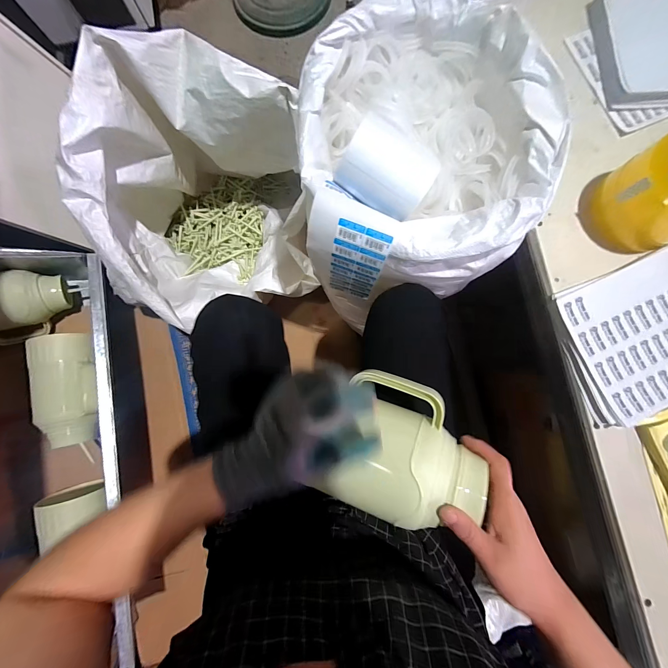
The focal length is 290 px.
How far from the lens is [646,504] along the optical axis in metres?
0.422

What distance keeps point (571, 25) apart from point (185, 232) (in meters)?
1.084

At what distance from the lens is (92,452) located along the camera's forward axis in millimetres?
717

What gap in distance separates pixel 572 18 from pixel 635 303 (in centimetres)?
51.8

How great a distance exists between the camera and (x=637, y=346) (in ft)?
1.418

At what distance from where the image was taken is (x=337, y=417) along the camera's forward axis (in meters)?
0.272

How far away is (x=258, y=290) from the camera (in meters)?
0.716

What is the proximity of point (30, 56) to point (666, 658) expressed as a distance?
1781mm

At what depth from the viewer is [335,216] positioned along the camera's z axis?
0.373m

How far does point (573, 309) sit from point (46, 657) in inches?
26.55

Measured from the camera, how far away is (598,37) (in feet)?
1.683

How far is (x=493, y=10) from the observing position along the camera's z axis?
379mm

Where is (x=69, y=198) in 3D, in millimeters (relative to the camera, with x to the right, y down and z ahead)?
(-530, -272, 591)

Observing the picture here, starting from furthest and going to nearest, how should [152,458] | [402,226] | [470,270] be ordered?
1. [152,458]
2. [470,270]
3. [402,226]

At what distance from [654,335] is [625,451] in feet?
0.578

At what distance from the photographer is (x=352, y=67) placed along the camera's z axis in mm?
409

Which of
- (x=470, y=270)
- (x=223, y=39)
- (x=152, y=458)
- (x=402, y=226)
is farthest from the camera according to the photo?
(x=223, y=39)

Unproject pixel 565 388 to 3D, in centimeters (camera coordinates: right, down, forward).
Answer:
(37.2, 8.8, 47.3)

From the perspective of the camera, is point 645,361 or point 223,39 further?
point 223,39

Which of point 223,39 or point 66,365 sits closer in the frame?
point 66,365

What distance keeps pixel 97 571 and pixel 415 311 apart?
0.465 metres

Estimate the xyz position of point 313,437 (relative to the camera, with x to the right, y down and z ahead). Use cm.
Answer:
(-1.8, 9.3, 26.4)
